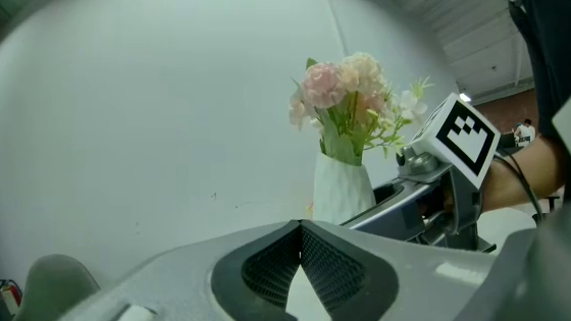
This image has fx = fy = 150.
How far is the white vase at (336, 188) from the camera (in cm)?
15.5
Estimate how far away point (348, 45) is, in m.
0.659
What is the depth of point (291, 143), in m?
0.478
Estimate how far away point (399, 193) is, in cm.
12.0
